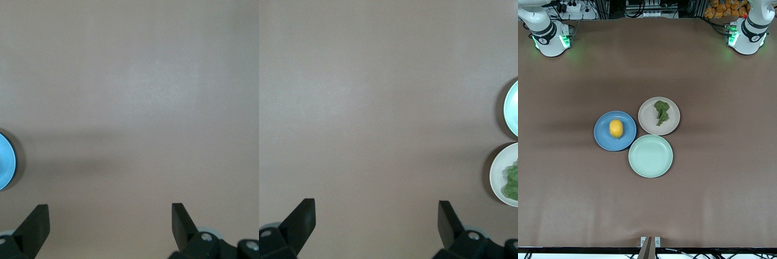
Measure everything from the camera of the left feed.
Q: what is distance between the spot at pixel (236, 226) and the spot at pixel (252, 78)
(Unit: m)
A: ~0.445 m
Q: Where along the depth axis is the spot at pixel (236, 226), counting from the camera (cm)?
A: It's about 64.1 cm away.
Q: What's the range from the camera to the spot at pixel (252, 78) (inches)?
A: Looks like 23.5 in.
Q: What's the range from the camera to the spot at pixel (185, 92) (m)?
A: Its depth is about 0.595 m.
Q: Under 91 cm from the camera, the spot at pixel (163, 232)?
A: Yes.
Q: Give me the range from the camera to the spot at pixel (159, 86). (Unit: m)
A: Close to 0.591 m.
